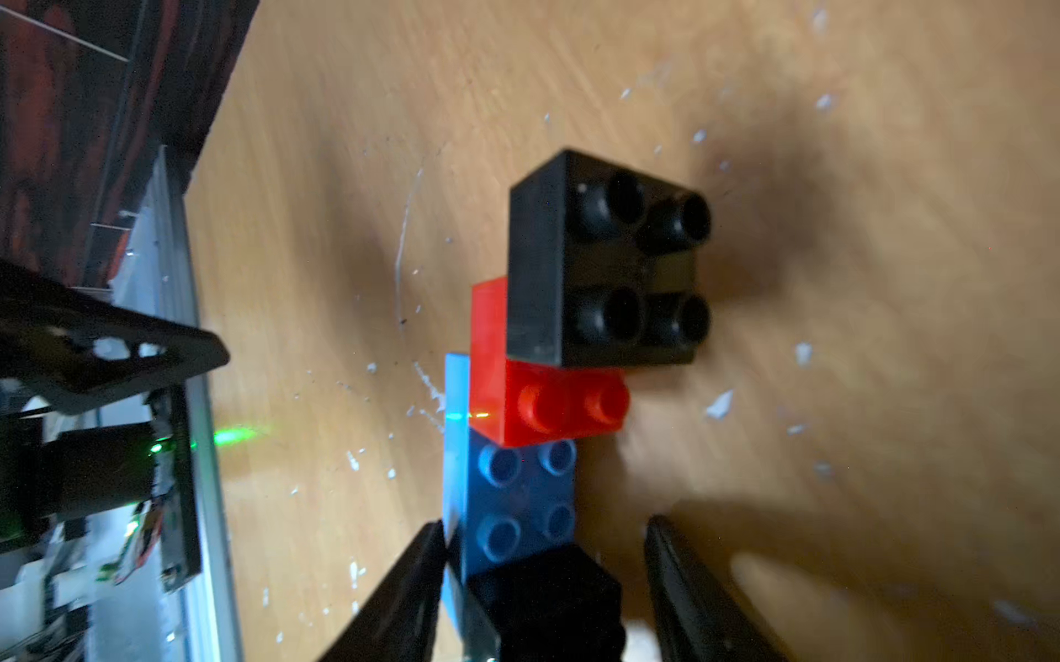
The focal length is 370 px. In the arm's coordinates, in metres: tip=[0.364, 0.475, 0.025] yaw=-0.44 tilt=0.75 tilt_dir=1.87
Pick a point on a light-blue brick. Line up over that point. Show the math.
Light-blue brick: at (517, 492)
Where the gripper would land: (537, 539)
Gap right in the picture ≈ 0.000 m
Gap up in the picture ≈ 0.013 m
Picture right, in the arm's axes = (cos(yaw), sin(yaw)) = (cos(-0.44), sin(-0.44)) = (0.905, -0.426)
Picture up, in the arm's axes = (-sin(yaw), cos(yaw)) = (0.426, 0.905)
Move = gap right × picture right + gap up × picture up = 0.000 × (0.905, -0.426) + 0.013 × (0.426, 0.905) = (0.006, 0.012) m
Goal = tip + move = (0.364, 0.475) + (0.006, 0.012) = (0.370, 0.487) m
Distance to move = √(0.006² + 0.012²) = 0.013 m
Lined up before moving (within 0.02 m)? 0.013 < 0.02, so yes
